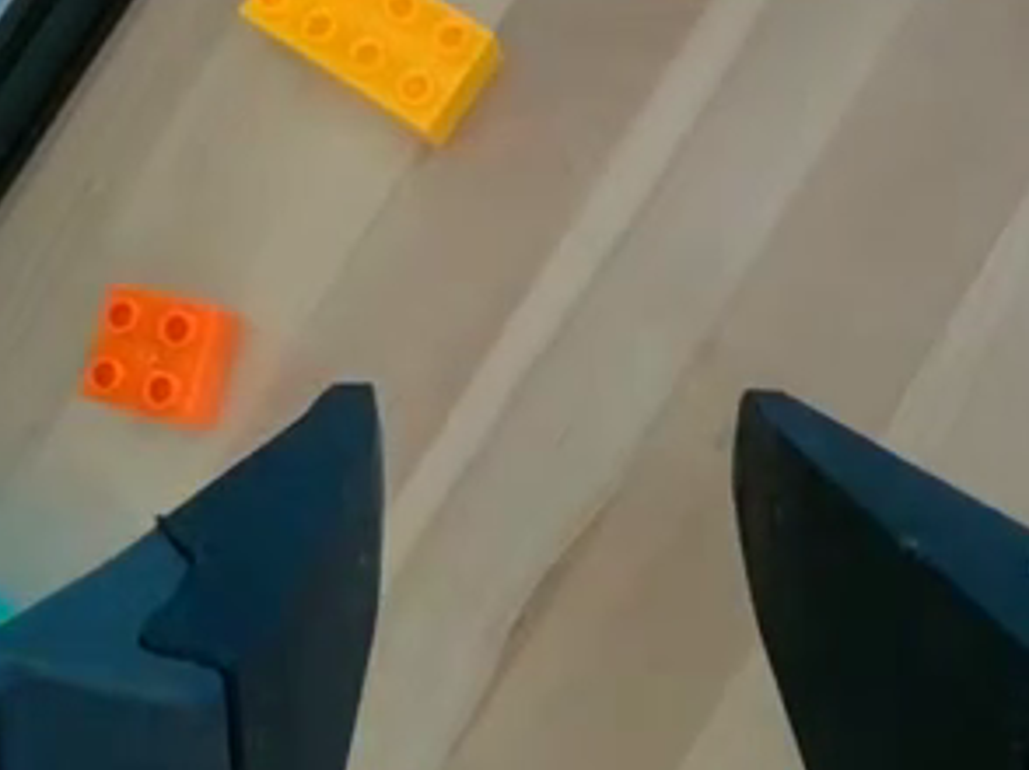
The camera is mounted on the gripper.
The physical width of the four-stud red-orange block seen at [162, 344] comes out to 36 millimeters.
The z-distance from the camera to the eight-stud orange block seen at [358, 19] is 306 millimeters.
